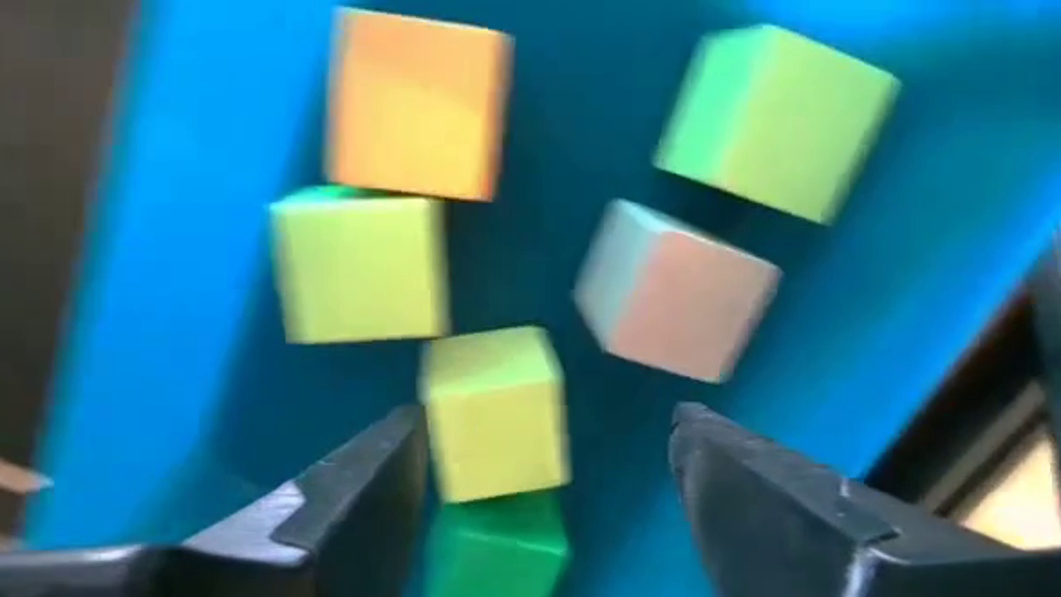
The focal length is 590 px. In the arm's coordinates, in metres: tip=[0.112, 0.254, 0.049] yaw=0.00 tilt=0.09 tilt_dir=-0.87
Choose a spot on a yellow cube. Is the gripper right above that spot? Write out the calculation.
Yellow cube: at (490, 377)
Spot straight below the gripper: (549, 406)
Error right in the picture ≈ -0.011 m
Error up in the picture ≈ 0.004 m
Picture right, in the arm's axes = (cos(yaw), sin(yaw)) = (cos(0.00), sin(0.00)) = (1.000, 0.000)
Picture up, in the arm's axes = (-sin(yaw), cos(yaw)) = (0.000, 1.000)
Move = error right × picture right + error up × picture up = -0.011 × (1.000, 0.000) + 0.004 × (0.000, 1.000) = (-0.011, 0.004) m
New position = tip + move = (0.112, 0.254) + (-0.011, 0.004) = (0.101, 0.258) m
Distance to move = √((-0.011)² + 0.004²) = 0.012 m
Lined up (within 0.02 m)? 0.012 < 0.02, so yes
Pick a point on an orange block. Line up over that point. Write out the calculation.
Orange block: at (418, 91)
Spot straight below the gripper: (549, 406)
Error right in the picture ≈ -0.023 m
Error up in the picture ≈ 0.057 m
Picture right, in the arm's axes = (cos(yaw), sin(yaw)) = (cos(0.00), sin(0.00)) = (1.000, 0.000)
Picture up, in the arm's axes = (-sin(yaw), cos(yaw)) = (0.000, 1.000)
Move = error right × picture right + error up × picture up = -0.023 × (1.000, 0.000) + 0.057 × (0.000, 1.000) = (-0.023, 0.057) m
New position = tip + move = (0.112, 0.254) + (-0.023, 0.057) = (0.089, 0.311) m
Distance to move = √((-0.023)² + 0.057²) = 0.061 m
Lined up before the move (within 0.02 m)? 0.061 ≥ 0.02, so no
